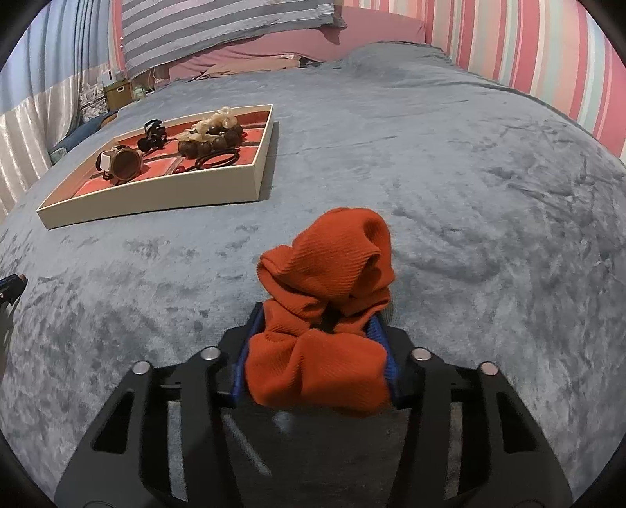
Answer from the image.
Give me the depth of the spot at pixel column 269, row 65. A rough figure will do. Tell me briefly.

Close to 122cm.

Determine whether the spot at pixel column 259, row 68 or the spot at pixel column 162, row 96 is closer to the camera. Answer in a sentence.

The spot at pixel column 162, row 96 sits closer.

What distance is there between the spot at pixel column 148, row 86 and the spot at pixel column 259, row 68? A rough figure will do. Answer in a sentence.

They're about 111cm apart.

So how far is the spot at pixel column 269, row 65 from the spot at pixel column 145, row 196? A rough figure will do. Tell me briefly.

Estimated: 155cm.

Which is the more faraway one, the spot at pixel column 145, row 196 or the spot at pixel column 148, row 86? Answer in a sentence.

The spot at pixel column 148, row 86 is the more distant one.

